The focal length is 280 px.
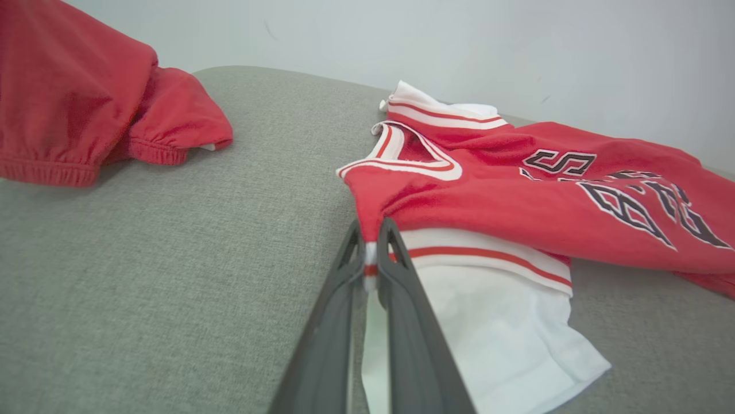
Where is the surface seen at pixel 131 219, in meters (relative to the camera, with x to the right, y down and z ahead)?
(-0.143, 0.014, 0.168)

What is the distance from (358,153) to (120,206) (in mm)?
168

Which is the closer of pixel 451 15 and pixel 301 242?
pixel 301 242

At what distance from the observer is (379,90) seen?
370 millimetres

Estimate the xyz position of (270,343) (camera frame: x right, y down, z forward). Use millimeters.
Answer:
(-45, 69, 132)

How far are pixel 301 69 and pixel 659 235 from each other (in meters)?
0.56

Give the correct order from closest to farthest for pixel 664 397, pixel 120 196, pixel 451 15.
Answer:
pixel 664 397, pixel 120 196, pixel 451 15

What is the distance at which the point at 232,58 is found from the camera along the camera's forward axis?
549 mm

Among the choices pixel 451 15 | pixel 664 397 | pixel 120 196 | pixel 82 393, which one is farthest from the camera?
pixel 451 15

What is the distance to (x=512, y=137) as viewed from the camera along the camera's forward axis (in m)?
0.24

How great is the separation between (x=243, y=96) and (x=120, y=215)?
183mm

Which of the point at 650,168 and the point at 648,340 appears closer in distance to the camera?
the point at 648,340

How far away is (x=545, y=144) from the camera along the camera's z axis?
0.760 feet

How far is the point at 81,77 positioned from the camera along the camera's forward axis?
0.519 ft

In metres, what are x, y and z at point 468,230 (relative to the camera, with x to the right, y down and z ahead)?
(0.056, 0.018, 0.152)

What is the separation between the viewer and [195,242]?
0.528 feet

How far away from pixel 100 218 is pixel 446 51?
1.784 ft

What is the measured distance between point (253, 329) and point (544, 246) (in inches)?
6.13

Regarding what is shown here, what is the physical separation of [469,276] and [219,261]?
0.14 metres

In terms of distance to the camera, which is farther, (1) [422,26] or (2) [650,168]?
(1) [422,26]

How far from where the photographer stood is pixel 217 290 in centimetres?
14.5

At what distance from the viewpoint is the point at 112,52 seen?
0.635 feet

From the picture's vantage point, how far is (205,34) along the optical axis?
20.68 inches
